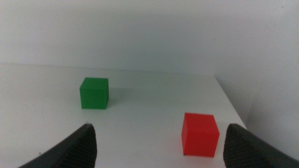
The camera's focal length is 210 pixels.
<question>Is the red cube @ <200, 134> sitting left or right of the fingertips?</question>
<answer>Right, that's it.</answer>
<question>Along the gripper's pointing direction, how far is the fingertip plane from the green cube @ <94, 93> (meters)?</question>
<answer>Approx. 0.302 metres.</answer>
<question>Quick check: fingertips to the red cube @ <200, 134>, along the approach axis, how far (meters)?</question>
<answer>Roughly 0.184 metres.</answer>
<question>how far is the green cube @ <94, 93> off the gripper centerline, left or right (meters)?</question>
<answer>0.122 metres left.</answer>
